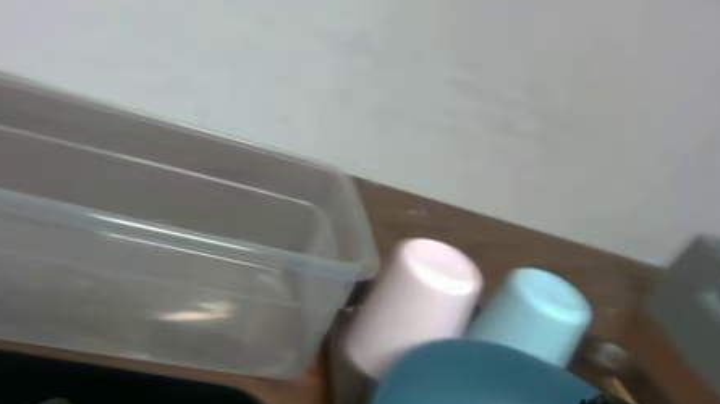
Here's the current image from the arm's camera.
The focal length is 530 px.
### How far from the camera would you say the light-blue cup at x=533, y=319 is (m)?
0.346 m

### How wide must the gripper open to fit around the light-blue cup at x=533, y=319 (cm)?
6.3 cm

